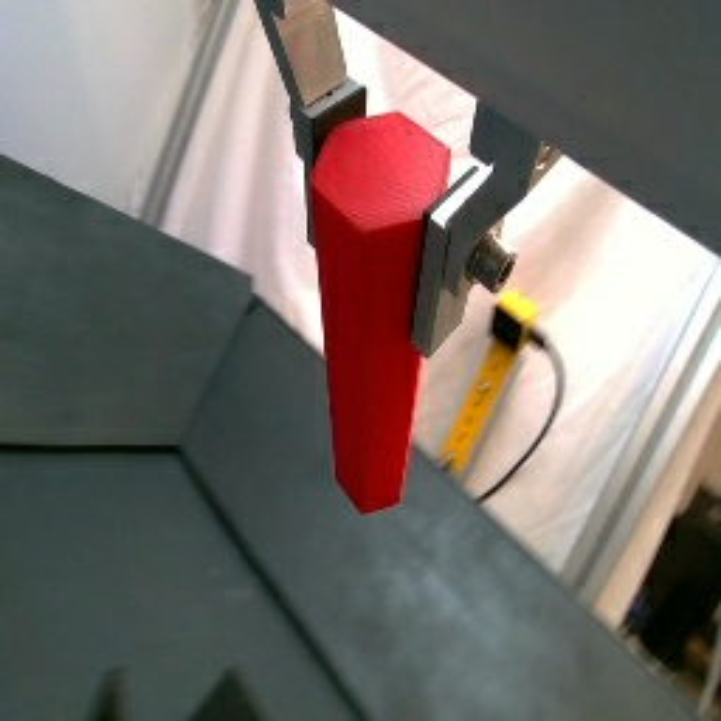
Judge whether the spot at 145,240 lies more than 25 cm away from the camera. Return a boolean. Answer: True
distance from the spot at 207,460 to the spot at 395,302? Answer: 44.0 cm
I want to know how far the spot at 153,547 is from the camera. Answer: 40.0 cm
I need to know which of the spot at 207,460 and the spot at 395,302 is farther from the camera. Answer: The spot at 207,460
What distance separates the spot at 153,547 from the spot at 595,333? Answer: 52.0 cm
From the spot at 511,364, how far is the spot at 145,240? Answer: 46.0 cm
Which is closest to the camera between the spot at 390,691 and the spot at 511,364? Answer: The spot at 390,691
